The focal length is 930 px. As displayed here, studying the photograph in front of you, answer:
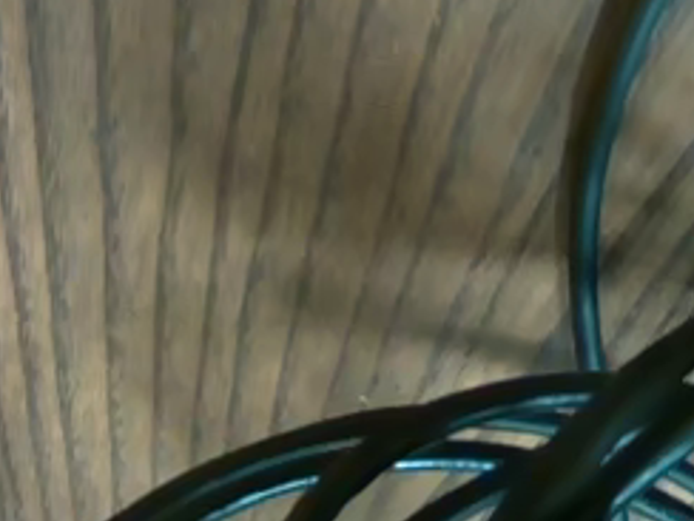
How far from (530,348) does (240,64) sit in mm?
61

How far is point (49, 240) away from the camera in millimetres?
152

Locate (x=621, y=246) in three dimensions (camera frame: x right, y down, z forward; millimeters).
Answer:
(39, -2, 128)

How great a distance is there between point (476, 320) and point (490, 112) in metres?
0.037

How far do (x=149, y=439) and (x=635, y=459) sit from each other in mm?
105

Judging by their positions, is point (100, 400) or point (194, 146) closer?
point (194, 146)

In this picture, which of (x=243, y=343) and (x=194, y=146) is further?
(x=243, y=343)

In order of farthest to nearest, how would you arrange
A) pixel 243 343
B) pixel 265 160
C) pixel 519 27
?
pixel 243 343, pixel 265 160, pixel 519 27

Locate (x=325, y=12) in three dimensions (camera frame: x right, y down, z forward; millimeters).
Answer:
(-2, -31, 116)

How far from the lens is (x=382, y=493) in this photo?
0.567 ft

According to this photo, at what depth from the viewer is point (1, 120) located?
0.138 meters

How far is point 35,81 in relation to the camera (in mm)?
133

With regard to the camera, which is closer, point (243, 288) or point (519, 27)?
point (519, 27)

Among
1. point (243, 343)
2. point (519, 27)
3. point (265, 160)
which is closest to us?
point (519, 27)

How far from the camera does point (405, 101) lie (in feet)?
0.399

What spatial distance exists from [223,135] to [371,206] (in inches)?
0.89

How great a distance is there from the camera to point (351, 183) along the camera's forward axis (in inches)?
5.17

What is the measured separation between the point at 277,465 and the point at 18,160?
60 mm

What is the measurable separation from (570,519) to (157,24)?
0.261 feet

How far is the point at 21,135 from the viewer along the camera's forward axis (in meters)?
0.140

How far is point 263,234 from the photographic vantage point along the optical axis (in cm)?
14.1

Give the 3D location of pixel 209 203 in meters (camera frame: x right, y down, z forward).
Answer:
(-0.019, -0.008, 0.139)

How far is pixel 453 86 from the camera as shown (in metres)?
0.118
